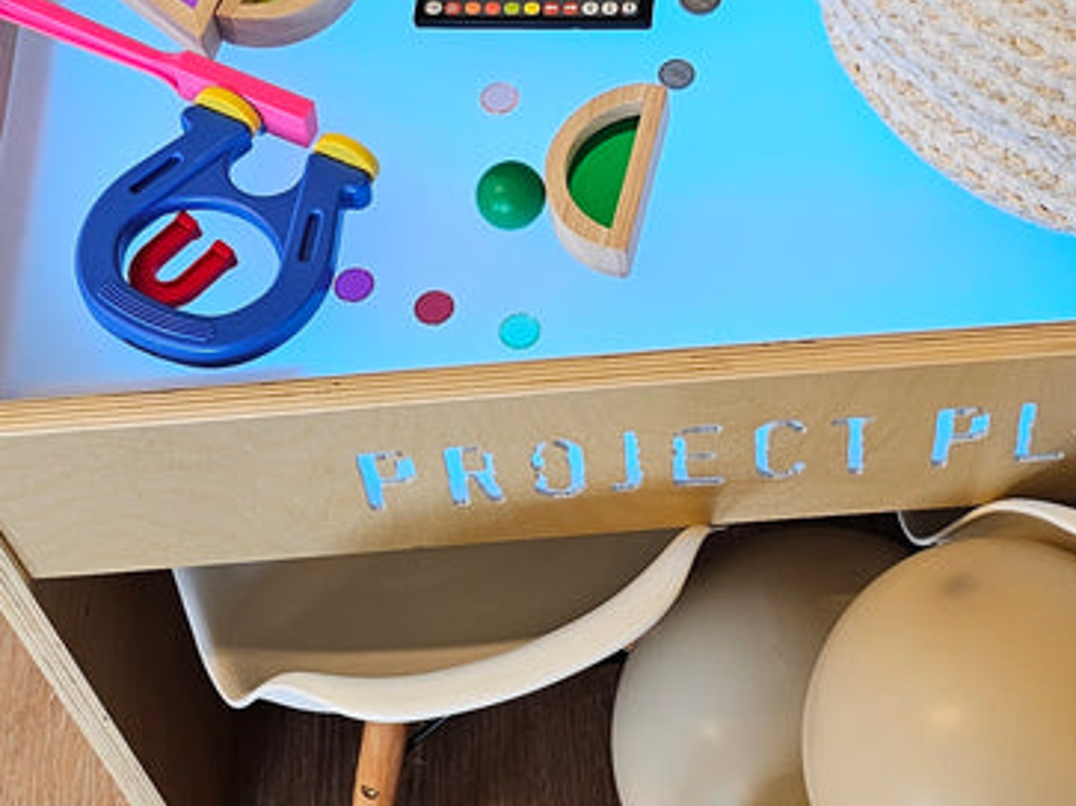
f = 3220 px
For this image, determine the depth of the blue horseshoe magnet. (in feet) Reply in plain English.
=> The distance from the camera to the blue horseshoe magnet is 4.9 feet.
